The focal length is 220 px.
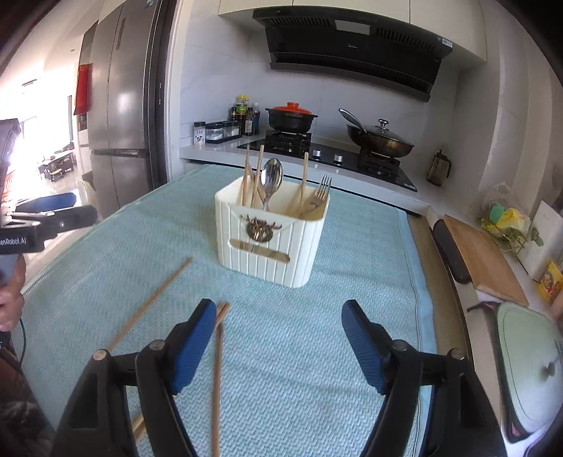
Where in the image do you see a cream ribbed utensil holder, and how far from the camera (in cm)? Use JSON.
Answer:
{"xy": [274, 239], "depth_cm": 29.5}

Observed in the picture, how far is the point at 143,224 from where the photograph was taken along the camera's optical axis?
1.435 ft

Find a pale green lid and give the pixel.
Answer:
[528,368]

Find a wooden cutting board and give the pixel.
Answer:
(482, 256)

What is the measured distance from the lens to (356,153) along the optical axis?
40.79 inches

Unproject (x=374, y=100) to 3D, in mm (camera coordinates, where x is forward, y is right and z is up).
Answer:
(909, 530, 782)

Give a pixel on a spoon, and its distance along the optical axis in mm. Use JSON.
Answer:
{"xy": [272, 175], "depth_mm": 362}

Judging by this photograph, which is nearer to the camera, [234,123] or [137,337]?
[137,337]

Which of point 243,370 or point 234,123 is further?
point 234,123

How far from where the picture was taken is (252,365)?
23.1 centimetres

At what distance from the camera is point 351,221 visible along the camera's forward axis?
54.2 centimetres

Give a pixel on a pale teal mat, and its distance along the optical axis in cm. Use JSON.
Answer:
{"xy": [352, 281], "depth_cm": 35.8}

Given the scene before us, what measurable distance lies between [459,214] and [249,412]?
0.881 metres

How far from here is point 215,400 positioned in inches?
7.25

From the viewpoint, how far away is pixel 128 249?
1.196ft

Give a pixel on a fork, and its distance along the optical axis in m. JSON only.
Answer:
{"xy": [322, 191], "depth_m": 0.356}

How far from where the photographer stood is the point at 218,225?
31.5 cm

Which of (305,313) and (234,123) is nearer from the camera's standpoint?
(305,313)

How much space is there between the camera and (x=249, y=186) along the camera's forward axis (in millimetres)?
375

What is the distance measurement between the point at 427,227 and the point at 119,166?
1.521m

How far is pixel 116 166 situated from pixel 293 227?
1.280 m

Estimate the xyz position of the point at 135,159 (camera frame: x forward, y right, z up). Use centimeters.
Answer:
(88.0, -73.8, 43.2)

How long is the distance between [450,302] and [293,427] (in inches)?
15.27
